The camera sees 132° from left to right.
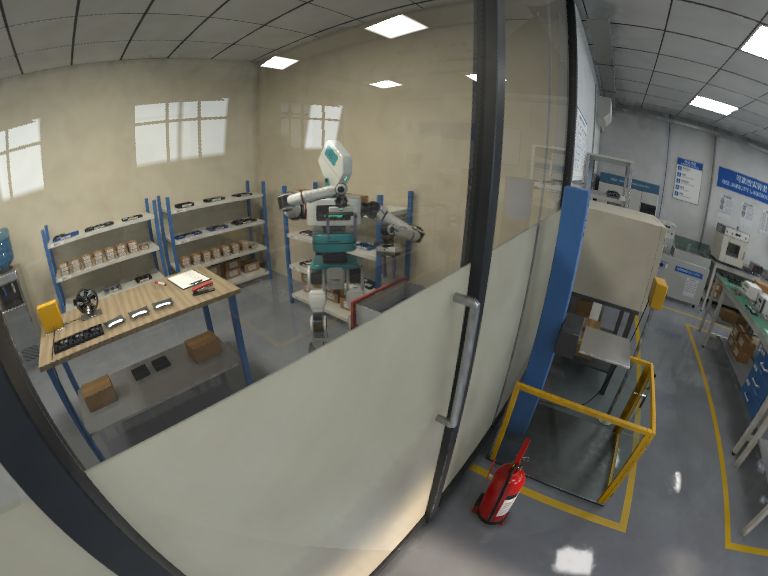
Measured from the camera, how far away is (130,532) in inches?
9.48

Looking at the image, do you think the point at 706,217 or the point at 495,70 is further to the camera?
the point at 706,217

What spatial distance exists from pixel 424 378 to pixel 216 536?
1.882 ft

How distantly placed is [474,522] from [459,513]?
93 mm

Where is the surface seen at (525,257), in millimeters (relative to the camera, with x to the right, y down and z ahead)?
(607, -131, 1340)

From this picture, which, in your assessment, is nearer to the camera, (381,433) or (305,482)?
(305,482)

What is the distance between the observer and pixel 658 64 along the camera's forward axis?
75.06 inches

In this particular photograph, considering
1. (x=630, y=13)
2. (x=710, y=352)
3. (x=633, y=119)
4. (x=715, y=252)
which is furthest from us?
(x=633, y=119)

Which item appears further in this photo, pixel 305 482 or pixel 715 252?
pixel 715 252

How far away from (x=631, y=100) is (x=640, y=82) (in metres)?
1.126

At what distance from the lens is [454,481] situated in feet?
4.957

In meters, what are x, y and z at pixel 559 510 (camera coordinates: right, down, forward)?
(0.926, 1.174, 1.313)

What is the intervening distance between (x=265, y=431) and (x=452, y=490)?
4.781 feet

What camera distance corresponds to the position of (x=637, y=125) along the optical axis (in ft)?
12.442

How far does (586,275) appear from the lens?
2006 millimetres

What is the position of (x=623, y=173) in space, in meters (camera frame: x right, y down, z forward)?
(3.895, -1.862, 4.225)

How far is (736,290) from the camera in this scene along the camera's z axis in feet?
6.760

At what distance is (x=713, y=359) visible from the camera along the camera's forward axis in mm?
2351

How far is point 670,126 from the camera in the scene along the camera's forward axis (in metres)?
3.423

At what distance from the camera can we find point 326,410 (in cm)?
50.9

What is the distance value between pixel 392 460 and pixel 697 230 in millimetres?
5932

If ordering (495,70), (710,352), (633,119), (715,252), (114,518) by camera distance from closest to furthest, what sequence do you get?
(114,518), (495,70), (710,352), (715,252), (633,119)

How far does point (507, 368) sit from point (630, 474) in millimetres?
1127
